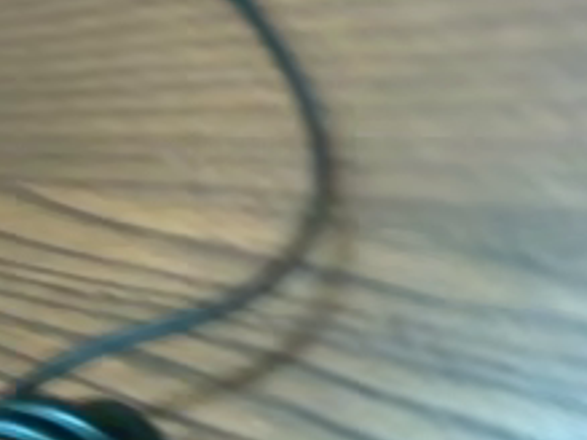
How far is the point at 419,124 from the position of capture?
0.673 ft

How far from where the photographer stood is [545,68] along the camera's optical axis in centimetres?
20.1

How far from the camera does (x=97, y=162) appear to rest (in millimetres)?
234

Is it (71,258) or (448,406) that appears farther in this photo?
(71,258)

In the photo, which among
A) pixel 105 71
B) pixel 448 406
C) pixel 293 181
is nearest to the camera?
pixel 448 406

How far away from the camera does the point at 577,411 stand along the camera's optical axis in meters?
0.17

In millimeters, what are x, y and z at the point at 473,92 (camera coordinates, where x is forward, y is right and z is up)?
(204, 39, 28)

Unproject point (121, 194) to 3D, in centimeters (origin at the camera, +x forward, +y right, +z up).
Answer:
(22.6, -4.5, 0.7)

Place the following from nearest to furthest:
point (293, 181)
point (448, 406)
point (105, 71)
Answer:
point (448, 406) → point (293, 181) → point (105, 71)

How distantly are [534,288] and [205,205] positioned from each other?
0.264 feet

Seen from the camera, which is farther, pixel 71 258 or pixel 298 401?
pixel 71 258

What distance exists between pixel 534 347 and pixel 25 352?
0.12m

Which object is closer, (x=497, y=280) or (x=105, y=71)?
(x=497, y=280)

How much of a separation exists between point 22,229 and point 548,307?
13.7 cm

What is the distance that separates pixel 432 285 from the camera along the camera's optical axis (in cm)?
18.7

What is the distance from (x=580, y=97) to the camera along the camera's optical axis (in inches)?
7.66

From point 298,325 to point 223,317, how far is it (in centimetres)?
1.9

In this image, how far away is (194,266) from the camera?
0.684 ft

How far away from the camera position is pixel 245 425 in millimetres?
187

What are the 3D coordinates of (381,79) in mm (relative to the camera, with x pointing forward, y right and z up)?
(214, 20, 33)

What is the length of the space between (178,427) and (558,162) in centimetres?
9.9

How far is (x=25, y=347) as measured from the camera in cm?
21.5

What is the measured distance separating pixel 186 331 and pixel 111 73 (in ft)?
0.28
